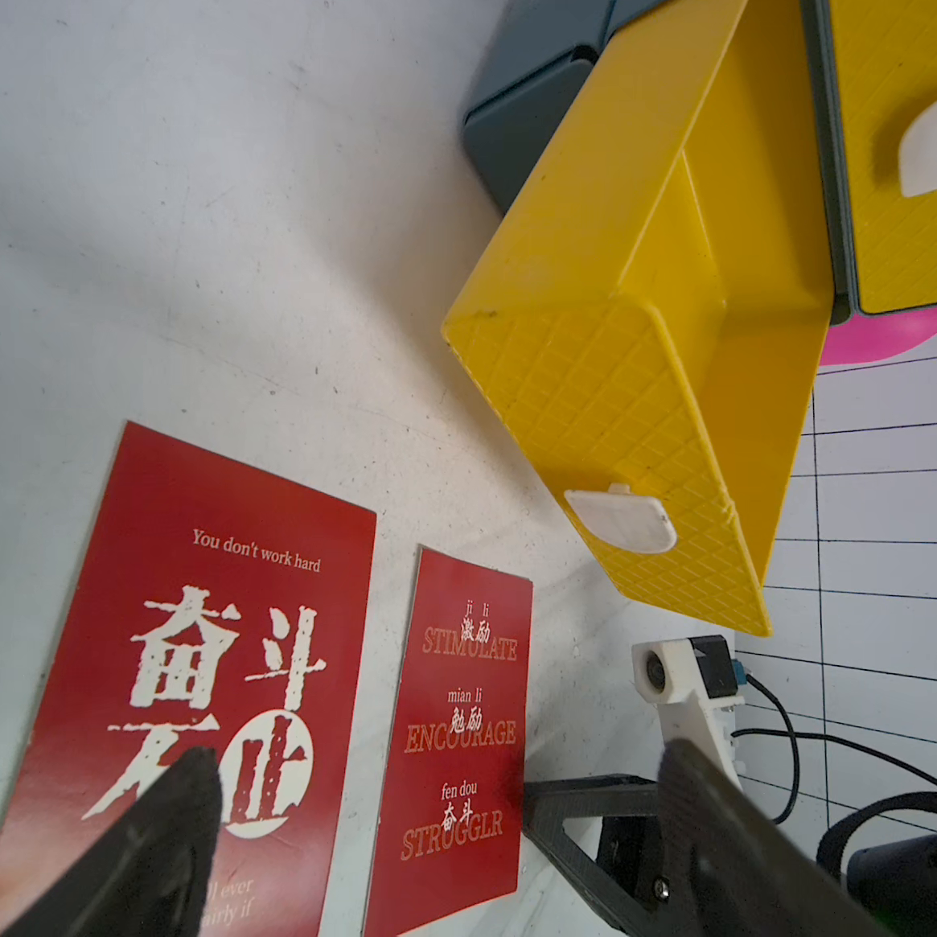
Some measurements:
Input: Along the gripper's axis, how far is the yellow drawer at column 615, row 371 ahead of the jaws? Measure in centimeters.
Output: 7.7
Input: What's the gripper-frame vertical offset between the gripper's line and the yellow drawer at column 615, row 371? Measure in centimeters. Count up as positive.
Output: 4.1
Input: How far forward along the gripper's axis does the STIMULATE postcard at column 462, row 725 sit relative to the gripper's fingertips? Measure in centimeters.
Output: 11.0
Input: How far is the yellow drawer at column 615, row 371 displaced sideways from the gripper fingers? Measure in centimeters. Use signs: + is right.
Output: 5.1
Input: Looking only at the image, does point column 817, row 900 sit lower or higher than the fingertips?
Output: lower
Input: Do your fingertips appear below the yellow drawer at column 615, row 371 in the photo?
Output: yes
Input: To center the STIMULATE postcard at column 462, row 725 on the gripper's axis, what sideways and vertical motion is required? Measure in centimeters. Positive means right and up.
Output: 1.8, -13.2
